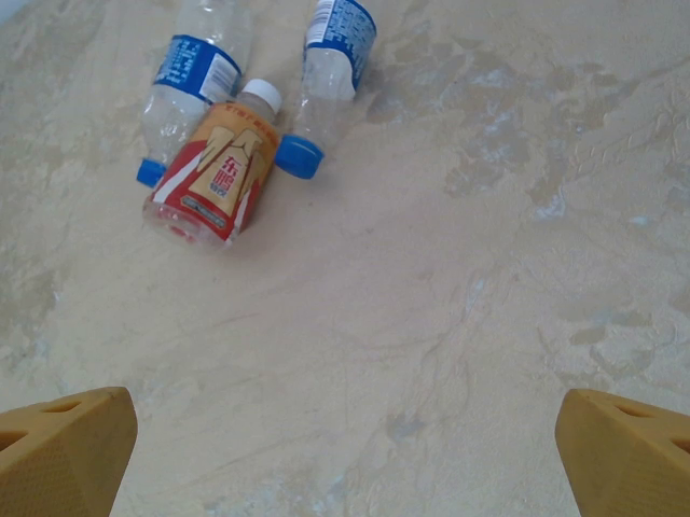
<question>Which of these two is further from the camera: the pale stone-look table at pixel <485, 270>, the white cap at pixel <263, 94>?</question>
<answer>the white cap</answer>
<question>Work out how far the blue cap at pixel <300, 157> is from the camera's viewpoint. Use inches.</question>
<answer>11.0 inches</answer>
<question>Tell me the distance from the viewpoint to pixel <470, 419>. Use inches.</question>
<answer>9.6 inches</answer>
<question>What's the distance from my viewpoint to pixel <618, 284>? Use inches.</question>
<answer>9.4 inches</answer>
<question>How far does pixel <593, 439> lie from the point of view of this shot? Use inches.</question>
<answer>3.2 inches</answer>
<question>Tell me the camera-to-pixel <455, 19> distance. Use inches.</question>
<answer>12.3 inches</answer>
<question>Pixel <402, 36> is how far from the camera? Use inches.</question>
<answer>12.7 inches</answer>
